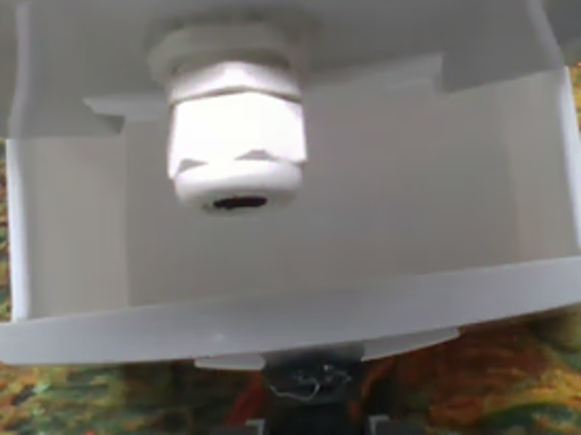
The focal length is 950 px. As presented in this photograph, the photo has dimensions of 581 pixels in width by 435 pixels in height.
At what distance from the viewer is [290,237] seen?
0.331 meters

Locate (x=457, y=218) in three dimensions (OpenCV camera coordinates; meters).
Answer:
(0.057, 0.000, 0.327)

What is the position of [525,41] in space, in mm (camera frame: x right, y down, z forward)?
(53, -40, 213)

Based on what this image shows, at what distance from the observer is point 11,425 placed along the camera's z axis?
340mm

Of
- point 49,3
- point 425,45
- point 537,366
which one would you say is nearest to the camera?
point 49,3

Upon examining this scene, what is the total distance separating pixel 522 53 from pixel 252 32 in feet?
0.248

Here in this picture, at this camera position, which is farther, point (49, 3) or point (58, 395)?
point (58, 395)

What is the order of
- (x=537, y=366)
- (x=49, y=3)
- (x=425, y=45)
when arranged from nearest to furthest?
1. (x=49, y=3)
2. (x=425, y=45)
3. (x=537, y=366)

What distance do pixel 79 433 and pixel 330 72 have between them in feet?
0.598

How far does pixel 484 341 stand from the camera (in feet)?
1.068

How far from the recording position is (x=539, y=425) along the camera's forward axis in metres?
0.318

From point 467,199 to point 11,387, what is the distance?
0.172m

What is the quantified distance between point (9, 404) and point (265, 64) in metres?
0.209

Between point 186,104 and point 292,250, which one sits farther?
point 292,250

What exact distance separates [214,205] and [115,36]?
3.8 cm

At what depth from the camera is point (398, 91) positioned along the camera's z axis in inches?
9.11

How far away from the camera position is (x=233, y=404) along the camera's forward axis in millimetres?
332

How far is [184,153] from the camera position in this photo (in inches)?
6.96

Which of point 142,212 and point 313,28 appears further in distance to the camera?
point 142,212

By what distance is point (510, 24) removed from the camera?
201 millimetres

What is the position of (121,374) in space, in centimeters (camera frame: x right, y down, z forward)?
(-5.8, 5.4, 33.8)

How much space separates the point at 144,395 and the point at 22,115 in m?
0.136

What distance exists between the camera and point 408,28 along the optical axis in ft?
0.632
